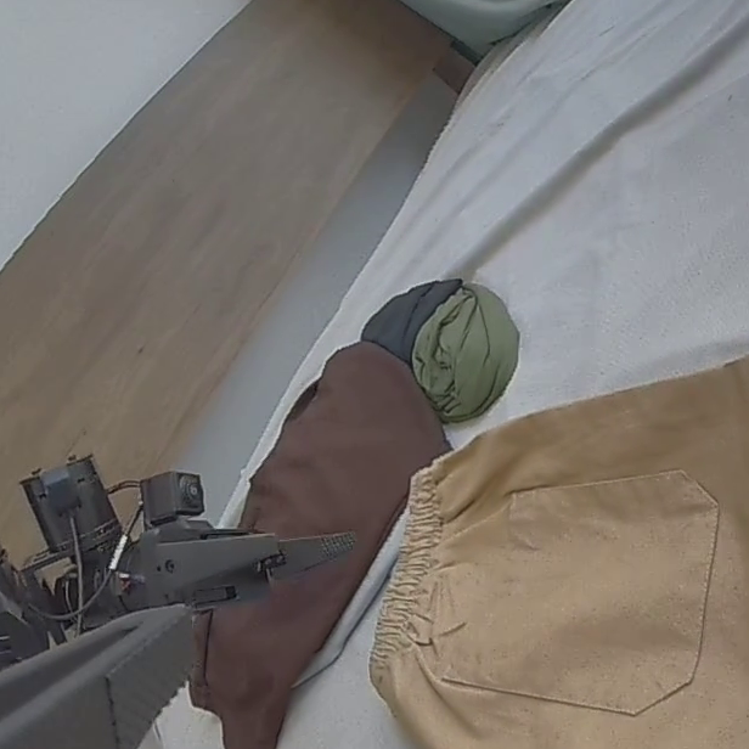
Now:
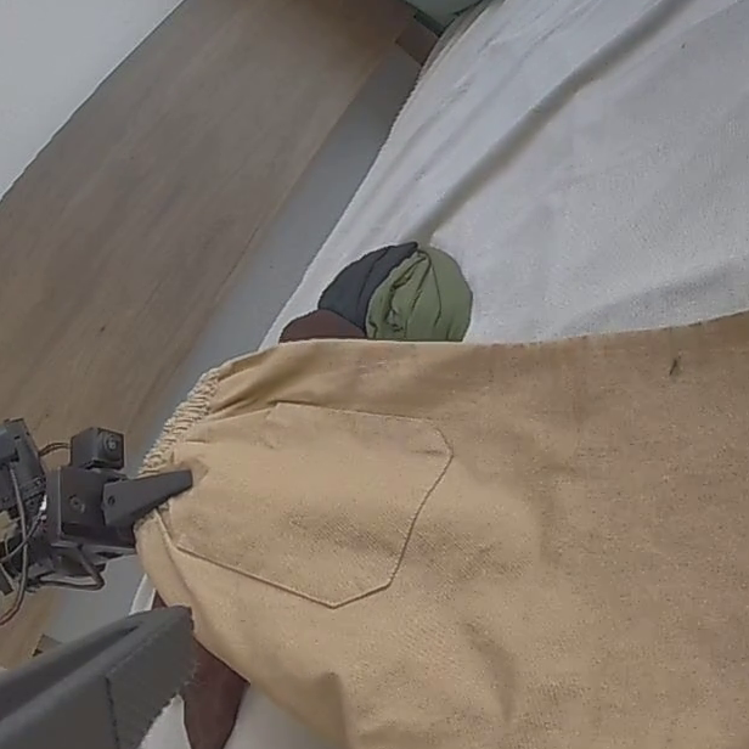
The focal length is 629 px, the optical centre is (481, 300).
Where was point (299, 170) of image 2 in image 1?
[337, 197]
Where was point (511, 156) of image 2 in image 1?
[556, 197]
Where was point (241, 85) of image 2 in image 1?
[281, 111]
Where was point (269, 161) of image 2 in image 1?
[307, 186]
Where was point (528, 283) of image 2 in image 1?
[577, 328]
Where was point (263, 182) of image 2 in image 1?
[301, 208]
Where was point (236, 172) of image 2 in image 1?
[275, 197]
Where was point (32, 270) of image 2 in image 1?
[72, 289]
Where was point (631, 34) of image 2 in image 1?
[676, 81]
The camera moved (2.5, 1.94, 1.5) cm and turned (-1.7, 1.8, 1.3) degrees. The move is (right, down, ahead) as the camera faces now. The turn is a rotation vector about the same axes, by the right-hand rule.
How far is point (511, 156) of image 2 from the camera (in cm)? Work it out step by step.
Match in image 1: (556, 197)
Lens distortion: small
With the camera's turn undone = (556, 197) rotated by (1.7, -1.8, -1.3) degrees = (534, 177)
Parallax in x = 534 - 511 = 23 px
Pixels from centre = 534 - 481 = 53 px
Depth = (focal length * move right - pixels from centre * move ahead) / parallax = (629 * 2.5 - 53 * 1.5) / 23 = (1572.5 - 79.5) / 23 = 1493 / 23 = 64.9 cm
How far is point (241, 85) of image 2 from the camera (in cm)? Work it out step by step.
Match in image 1: (281, 111)
Lens distortion: too large to triangulate
Depth ~ 111.9 cm
